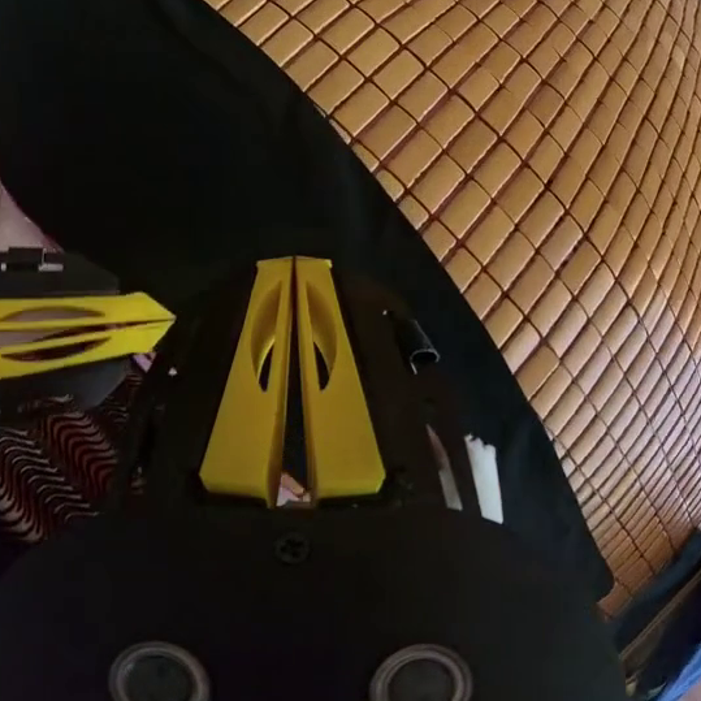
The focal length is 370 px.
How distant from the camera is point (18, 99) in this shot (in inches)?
6.39

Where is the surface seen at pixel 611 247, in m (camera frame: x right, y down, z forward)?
(0.229, -0.072, 0.267)

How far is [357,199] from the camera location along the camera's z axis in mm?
221

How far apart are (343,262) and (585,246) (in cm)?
20.3

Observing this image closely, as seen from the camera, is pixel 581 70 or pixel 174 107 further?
pixel 581 70

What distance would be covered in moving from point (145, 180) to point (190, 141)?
41 mm

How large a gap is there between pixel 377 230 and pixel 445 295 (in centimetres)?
6.4

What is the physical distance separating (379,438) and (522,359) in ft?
0.766

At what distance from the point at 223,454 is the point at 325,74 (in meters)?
0.255

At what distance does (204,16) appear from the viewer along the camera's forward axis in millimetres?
174

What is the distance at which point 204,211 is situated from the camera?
0.683ft

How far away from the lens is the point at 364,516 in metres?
0.057

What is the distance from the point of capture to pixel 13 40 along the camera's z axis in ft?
0.470

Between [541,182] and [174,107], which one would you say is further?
[541,182]

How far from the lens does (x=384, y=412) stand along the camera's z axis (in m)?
0.077

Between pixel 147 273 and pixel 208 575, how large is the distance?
218 millimetres

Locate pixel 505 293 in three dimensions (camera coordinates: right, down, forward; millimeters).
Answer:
(115, -37, 259)

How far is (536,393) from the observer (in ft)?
0.911

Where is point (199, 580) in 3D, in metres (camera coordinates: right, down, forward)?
(-0.020, 0.035, 0.046)

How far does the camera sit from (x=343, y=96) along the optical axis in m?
0.214
